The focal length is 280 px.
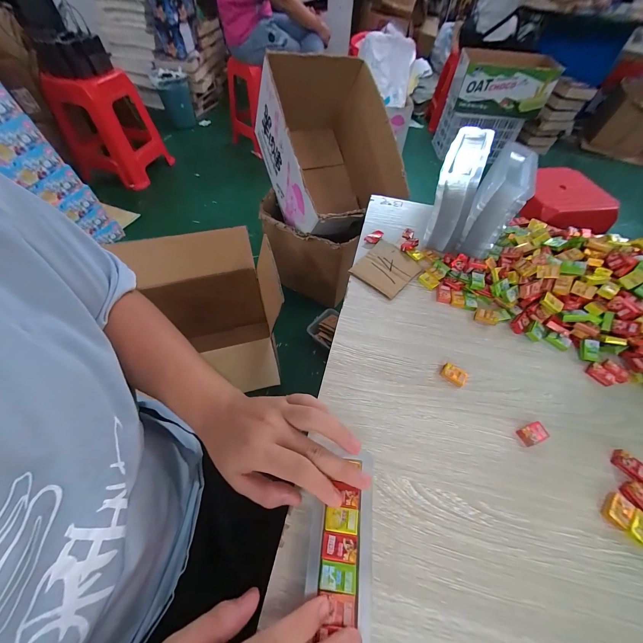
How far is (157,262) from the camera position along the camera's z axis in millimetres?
828

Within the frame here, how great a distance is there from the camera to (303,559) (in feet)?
0.73

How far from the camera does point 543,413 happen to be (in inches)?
11.97

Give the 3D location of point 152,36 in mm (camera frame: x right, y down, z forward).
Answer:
(-1176, -1980, 1921)

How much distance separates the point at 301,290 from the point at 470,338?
0.93 meters

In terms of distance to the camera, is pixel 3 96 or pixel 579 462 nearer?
pixel 579 462

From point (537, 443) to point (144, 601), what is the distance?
42.5cm

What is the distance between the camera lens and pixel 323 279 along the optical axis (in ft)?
3.70

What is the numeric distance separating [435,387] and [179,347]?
0.998 ft

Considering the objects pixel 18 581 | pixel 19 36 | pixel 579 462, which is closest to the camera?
pixel 18 581

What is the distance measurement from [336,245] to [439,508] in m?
0.81

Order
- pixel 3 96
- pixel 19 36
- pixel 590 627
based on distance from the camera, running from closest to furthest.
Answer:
pixel 590 627
pixel 3 96
pixel 19 36

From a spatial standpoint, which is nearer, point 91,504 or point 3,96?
point 91,504

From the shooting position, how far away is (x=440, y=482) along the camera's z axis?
26.0 centimetres

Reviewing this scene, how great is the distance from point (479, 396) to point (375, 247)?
258 millimetres

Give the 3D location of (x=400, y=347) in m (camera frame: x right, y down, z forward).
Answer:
(0.098, 0.033, 0.344)

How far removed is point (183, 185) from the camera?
1.92 m

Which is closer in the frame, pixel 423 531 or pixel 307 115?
pixel 423 531

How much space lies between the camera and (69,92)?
4.514 ft

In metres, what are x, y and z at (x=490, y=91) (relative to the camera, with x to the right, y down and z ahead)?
(0.993, -1.349, 1.622)

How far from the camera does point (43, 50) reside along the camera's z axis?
1318mm

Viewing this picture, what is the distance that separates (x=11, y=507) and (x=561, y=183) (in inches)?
54.06

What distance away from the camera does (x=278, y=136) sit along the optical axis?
93.3 cm
